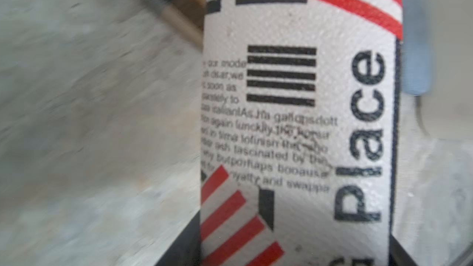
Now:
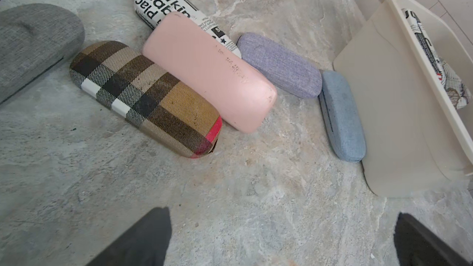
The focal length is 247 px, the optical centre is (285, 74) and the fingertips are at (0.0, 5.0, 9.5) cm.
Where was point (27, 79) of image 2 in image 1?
out of view
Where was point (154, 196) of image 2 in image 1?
[181, 104]
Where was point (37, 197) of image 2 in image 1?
[37, 87]
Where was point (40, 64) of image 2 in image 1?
out of view
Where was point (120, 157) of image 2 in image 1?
[138, 51]
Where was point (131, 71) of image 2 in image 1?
out of view
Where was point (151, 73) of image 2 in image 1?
out of view
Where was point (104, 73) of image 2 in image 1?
out of view
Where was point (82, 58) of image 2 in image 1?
out of view
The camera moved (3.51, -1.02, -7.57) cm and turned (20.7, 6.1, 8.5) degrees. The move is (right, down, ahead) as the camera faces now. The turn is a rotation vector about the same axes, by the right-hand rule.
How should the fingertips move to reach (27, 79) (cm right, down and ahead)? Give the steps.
Same point in image 1: out of view, so can't triangulate
Estimated depth ≈ 21.5 cm
Right of the camera = (x - centre x) × depth / focal length = (27 - 285) × 21.5 / 247 = -22.5 cm
Down from the camera = (y - centre y) × depth / focal length = (79 - 74) × 21.5 / 247 = 0.4 cm
From the fingertips = (right, down, depth) - fingertips = (-22.5, 0.4, 21.5) - (0.0, 5.0, 9.5) = (-22.5, -4.6, 12.0) cm
Between the fingers? no
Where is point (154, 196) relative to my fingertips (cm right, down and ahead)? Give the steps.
Same point in image 1: (181, 104)
Lens distortion: small, but non-square pixels can throw off triangulation
Estimated depth ≈ 23.9 cm
Right of the camera ≈ -12.6 cm
Down from the camera ≈ 11.0 cm
From the fingertips = (right, down, depth) - fingertips = (-12.6, 11.0, 23.9) - (0.0, 5.0, 9.5) = (-12.6, 6.0, 14.4) cm
Between the fingers? no
